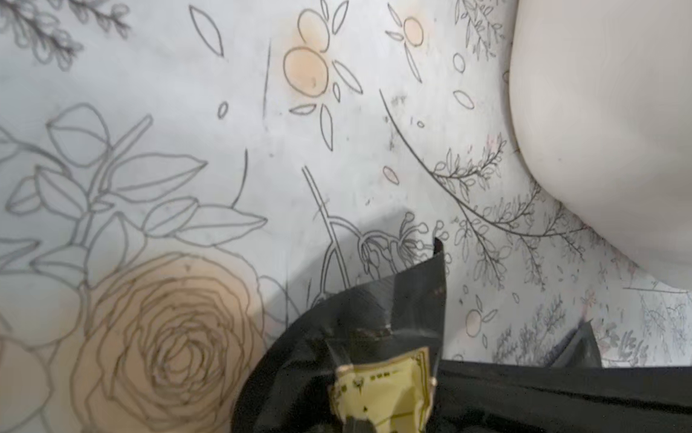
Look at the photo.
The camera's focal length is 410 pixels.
Prompt: In terms of distance to the camera, which is greater: pixel (479, 1) or pixel (581, 319)?
Response: pixel (581, 319)

Prompt: Tell me by how much pixel (569, 145) is farther from the camera than pixel (68, 354). Report lengths in centimeters. Round it. Spell it out.
Response: seven centimetres

Prompt: Pixel (569, 145) is how far from pixel (393, 8) (centimeters)? Round it. Spell it out.
Response: seven centimetres

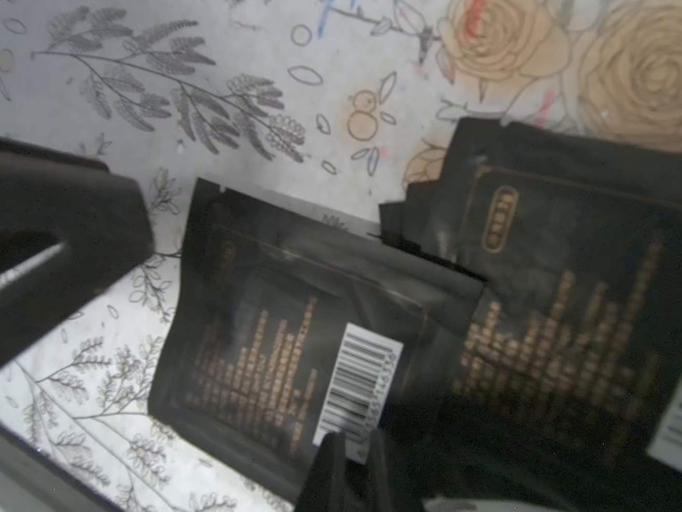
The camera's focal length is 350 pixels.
Prompt: In terms of distance to the camera, which is greater: the black tea bag near (263, 317) or pixel (629, 445)?
Response: the black tea bag near (263, 317)

Prompt: Tell me by how much pixel (377, 426) is farther from the camera than pixel (316, 481). Report lengths in centimeters. Round it. Spell it out.
Response: two centimetres

Prompt: The black tea bag near (263, 317) is how far from pixel (377, 426) (centimeters)? Round it. Spell it out.
Response: four centimetres

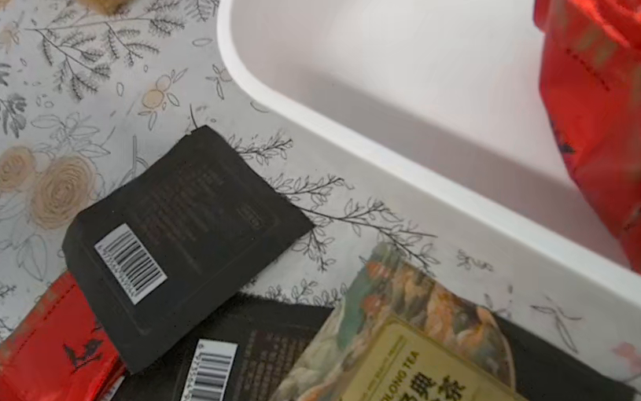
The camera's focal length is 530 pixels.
Prompt: In terms of distance to the camera, which is greater: the storage box near (390, 6) or pixel (575, 17)?
Response: the storage box near (390, 6)

Prompt: Pixel (164, 82) is how far from the storage box near (390, 6) (centimeters)? Round it. Spell it out.
Response: twelve centimetres

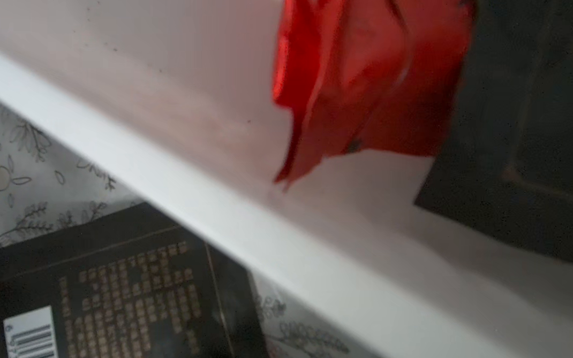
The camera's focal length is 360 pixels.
Prompt: The black barcode sachet near (93, 340) is how far from pixel (497, 200) (centimeters)? Round it. Spell it out.
Response: ten centimetres

